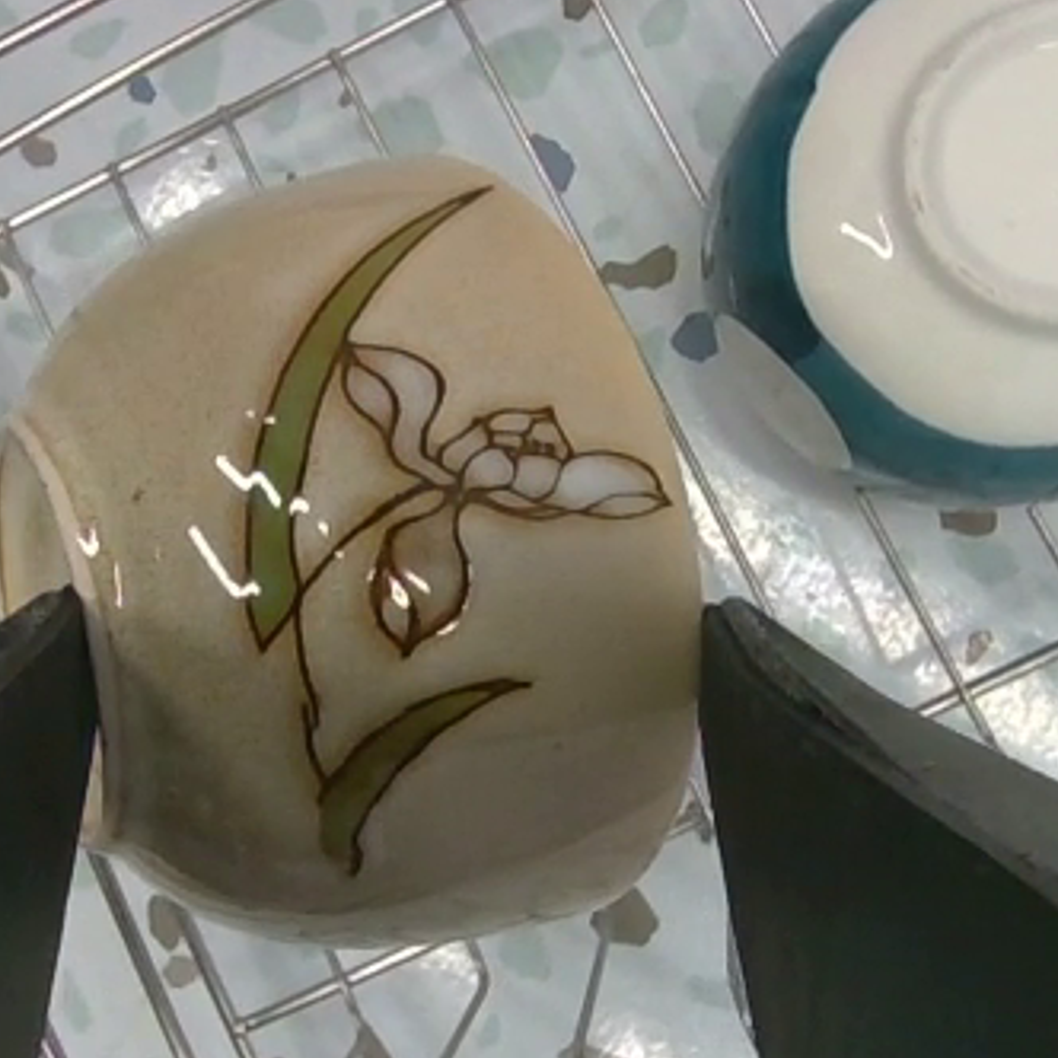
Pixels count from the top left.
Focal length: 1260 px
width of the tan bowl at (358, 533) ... 3 inches.
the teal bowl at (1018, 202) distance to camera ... 8 inches.
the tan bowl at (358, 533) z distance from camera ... 5 inches.
